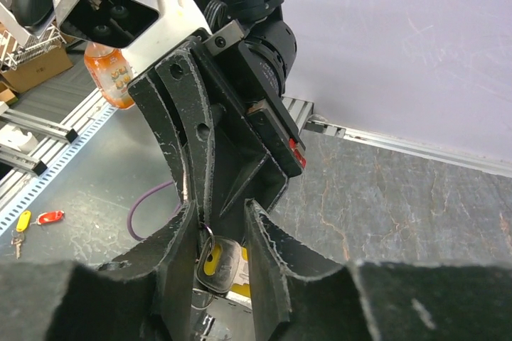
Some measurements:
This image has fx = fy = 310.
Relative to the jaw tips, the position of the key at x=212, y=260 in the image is lower.
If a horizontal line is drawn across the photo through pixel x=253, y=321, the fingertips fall above it.
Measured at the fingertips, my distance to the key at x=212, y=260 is 27 millimeters.
